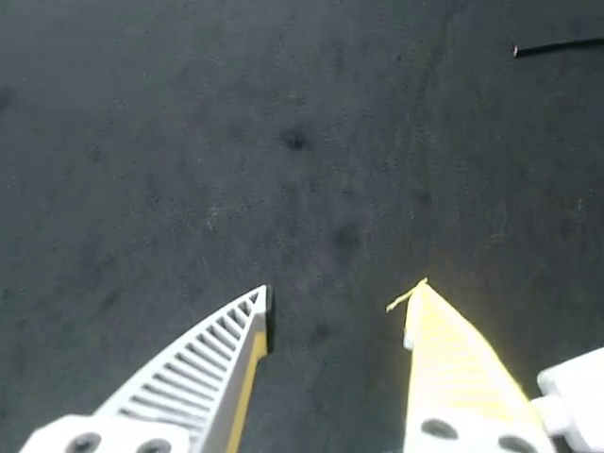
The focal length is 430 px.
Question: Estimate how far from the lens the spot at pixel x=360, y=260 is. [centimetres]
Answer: Its depth is about 19.7 cm.

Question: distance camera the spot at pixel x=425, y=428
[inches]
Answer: 2.9 in or so.

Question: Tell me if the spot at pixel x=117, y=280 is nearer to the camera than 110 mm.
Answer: nope

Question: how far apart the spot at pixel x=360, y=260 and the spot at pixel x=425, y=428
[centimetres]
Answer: roughly 12.4 cm

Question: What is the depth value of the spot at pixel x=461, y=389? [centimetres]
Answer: 8.5 cm from the camera.

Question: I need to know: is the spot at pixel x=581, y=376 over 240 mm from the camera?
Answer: nope

